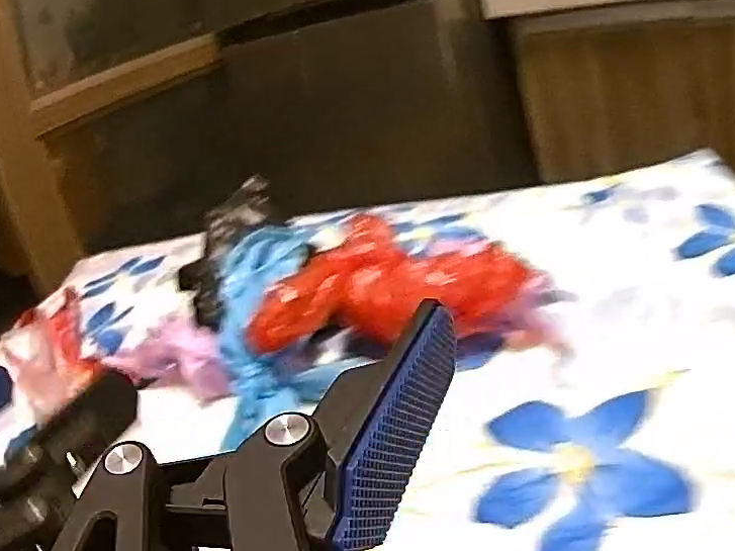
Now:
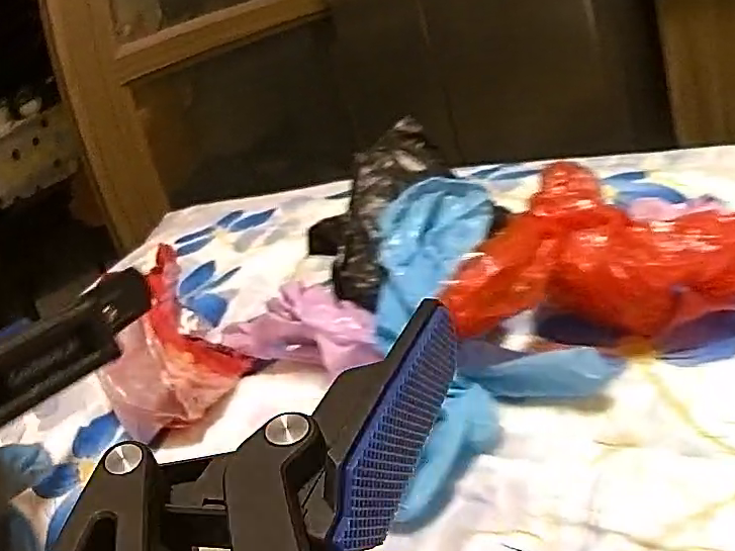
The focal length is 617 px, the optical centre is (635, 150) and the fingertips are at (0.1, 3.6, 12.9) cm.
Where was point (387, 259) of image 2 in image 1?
[226, 293]
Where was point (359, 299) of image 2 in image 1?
[210, 325]
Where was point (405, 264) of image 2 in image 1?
[238, 296]
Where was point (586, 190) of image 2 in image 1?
[375, 235]
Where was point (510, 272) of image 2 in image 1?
[300, 301]
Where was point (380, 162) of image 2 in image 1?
[227, 216]
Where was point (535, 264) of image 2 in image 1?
[319, 295]
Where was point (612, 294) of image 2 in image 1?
[380, 318]
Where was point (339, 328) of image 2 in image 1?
[195, 347]
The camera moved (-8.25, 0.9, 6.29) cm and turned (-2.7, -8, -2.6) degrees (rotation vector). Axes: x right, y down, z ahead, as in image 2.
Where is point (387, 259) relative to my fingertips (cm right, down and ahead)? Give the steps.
In image 1: (226, 293)
Lens distortion: too large to triangulate
Depth by eye ≈ 25.6 cm
Right of the camera ≈ -11.1 cm
Down from the camera ≈ 4.8 cm
From the fingertips = (right, down, depth) - fingertips = (-11.1, 4.8, 25.6) - (0.1, 3.6, 12.9) = (-11.2, 1.2, 12.7) cm
If I closed now, would that point be between the fingertips? no
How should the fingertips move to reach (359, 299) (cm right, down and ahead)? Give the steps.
In image 1: (210, 325)
Lens distortion: too large to triangulate
Depth by eye ≈ 26.1 cm
Right of the camera ≈ -12.9 cm
Down from the camera ≈ 7.0 cm
From the fingertips = (right, down, depth) - fingertips = (-12.9, 7.0, 26.1) - (0.1, 3.6, 12.9) = (-13.0, 3.4, 13.2) cm
If I closed now, would that point be between the fingertips? no
